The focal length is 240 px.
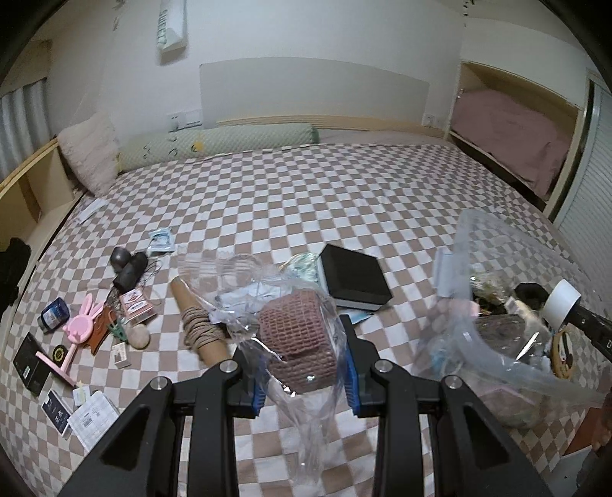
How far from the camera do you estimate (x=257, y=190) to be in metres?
0.660

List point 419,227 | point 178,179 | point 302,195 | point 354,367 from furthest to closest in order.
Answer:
point 178,179
point 302,195
point 419,227
point 354,367

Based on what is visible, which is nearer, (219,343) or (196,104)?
(219,343)

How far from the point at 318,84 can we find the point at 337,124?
9.21 inches

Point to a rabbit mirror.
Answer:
[78,329]

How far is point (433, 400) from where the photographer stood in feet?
0.197

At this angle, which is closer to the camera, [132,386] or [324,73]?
[132,386]

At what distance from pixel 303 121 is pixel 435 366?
1.090m

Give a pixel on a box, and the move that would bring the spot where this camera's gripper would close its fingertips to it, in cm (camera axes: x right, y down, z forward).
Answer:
(356,279), offset (8.8, -0.7, 24.9)

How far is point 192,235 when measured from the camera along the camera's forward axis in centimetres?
52.1

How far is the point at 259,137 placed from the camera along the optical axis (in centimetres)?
85.6

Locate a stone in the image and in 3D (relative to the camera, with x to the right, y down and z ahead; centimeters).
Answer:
[139, 337], at (-29.1, 13.2, 32.9)

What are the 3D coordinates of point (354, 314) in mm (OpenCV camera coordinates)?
(87, 86, 382)

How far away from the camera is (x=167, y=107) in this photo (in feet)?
2.435

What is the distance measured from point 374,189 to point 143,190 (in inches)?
30.81

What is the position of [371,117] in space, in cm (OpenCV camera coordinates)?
(35.7, -75.4, 101.1)

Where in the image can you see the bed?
(306, 184)

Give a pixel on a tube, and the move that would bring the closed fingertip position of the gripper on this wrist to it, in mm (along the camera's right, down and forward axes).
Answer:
(199, 321), offset (-153, 53, 188)

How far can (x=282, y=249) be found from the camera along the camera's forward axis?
1.621 feet

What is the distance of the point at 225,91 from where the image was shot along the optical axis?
30.49 inches

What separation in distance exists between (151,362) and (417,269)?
1.818ft

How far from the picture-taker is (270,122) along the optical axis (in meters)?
0.935
